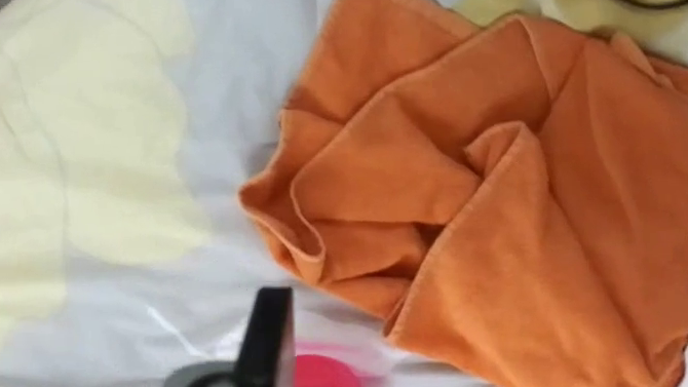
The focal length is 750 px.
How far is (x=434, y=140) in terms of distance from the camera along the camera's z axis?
0.579 m

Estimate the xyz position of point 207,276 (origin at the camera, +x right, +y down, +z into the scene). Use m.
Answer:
(-0.110, 0.068, 0.607)

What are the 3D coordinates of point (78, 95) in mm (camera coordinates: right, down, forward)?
(-196, -71, 563)

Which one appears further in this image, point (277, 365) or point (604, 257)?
point (604, 257)

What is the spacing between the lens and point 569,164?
557 millimetres

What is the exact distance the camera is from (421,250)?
1.919 ft

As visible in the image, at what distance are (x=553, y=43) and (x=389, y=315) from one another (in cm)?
24.4

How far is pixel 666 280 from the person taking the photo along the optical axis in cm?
53.5

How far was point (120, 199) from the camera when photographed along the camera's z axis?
1.899ft

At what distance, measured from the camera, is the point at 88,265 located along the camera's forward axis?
0.599 m

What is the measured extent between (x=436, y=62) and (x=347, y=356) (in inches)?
10.05

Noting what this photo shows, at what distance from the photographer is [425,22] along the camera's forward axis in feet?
1.822

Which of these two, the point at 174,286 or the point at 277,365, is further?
the point at 174,286

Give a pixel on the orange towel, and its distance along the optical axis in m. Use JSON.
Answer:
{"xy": [542, 202], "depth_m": 0.550}

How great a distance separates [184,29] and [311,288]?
0.225m

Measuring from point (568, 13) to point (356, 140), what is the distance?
180 millimetres

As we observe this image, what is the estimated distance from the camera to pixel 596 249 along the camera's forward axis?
539 mm
